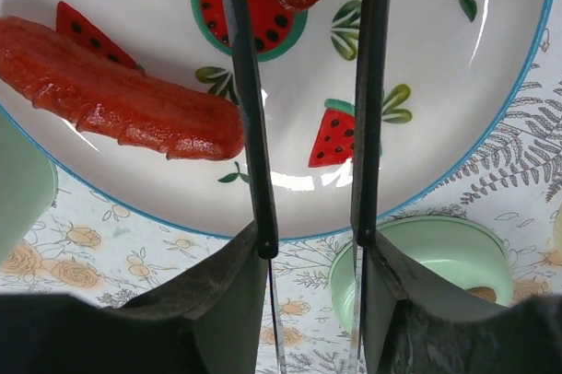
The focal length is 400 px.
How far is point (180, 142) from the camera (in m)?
0.15
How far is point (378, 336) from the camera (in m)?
0.09
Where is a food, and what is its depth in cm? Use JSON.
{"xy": [123, 105], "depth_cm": 14.2}
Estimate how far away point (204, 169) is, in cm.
18.9
